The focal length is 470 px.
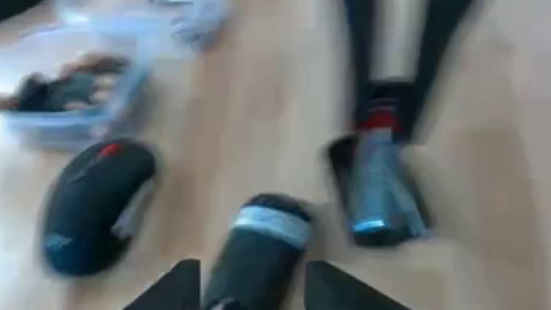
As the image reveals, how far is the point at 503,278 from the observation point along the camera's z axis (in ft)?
0.801

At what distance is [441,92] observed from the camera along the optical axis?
32.4cm

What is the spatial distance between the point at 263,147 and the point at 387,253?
0.109m

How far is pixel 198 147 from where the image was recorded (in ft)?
1.097

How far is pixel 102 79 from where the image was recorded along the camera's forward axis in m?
0.361

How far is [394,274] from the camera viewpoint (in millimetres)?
254

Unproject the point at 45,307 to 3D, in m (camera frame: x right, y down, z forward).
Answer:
(-0.146, 0.097, 0.275)

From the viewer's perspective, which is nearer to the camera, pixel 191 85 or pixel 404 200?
pixel 404 200

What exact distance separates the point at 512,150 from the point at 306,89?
0.135 metres

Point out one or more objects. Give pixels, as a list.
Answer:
- silver band (274, 223)

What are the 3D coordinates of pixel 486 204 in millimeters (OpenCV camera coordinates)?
(112, 28, 270)

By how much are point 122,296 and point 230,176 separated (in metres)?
0.103

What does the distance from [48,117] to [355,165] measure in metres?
0.212

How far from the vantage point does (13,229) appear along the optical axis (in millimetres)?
320

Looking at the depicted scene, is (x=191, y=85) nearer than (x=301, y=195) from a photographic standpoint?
No

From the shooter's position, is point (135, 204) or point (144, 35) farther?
point (144, 35)

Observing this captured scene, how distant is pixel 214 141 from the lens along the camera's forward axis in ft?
1.098

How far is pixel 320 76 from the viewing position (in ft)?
1.162
